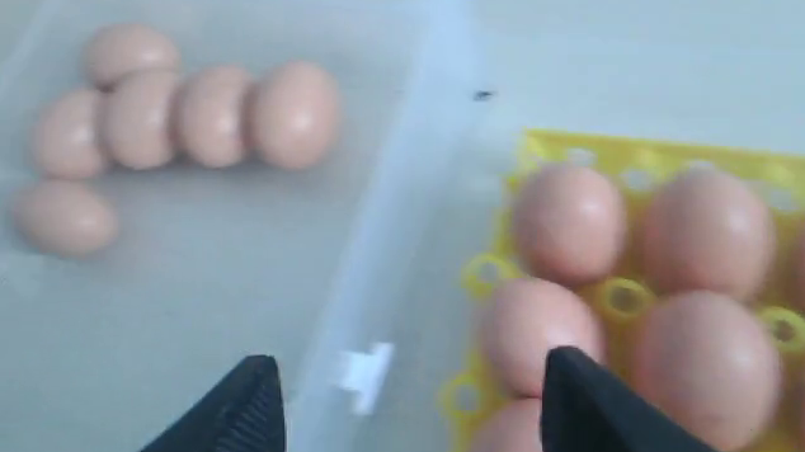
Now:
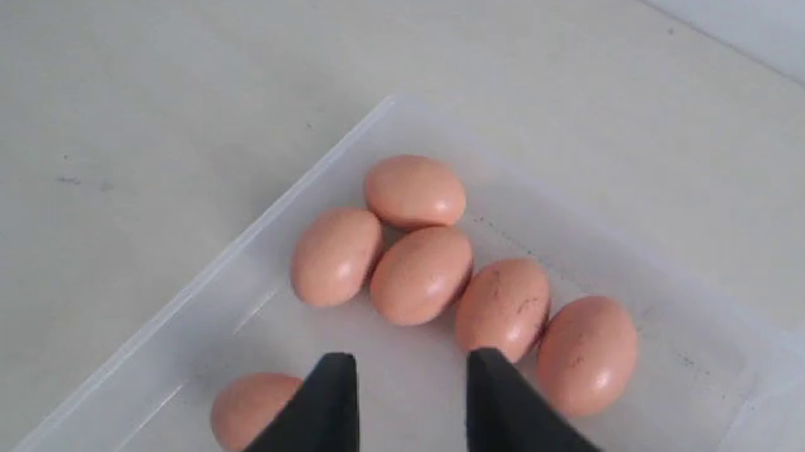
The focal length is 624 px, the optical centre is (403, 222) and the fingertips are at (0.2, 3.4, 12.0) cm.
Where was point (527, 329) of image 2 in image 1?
[232, 113]
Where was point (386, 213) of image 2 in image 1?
[106, 83]
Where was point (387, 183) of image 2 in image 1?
[98, 60]
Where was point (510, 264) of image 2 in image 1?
[211, 69]
